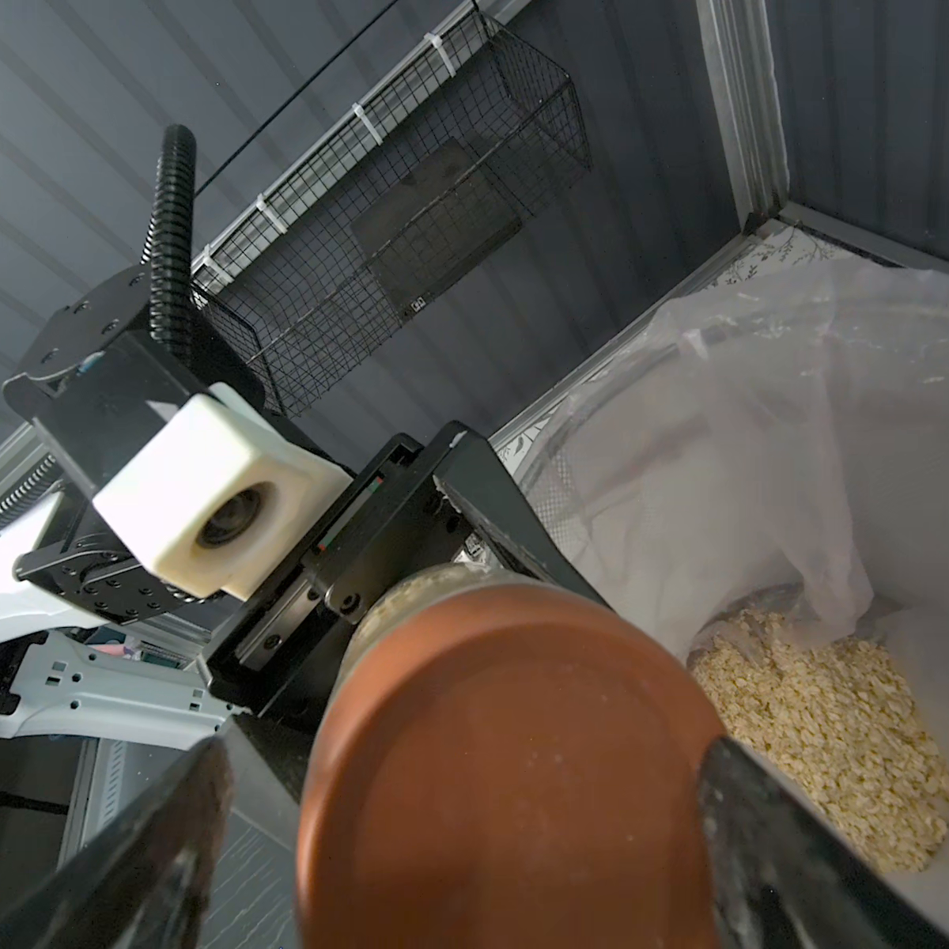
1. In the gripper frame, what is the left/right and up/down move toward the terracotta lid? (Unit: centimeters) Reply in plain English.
Adjust 0.7 cm right and 1.2 cm up.
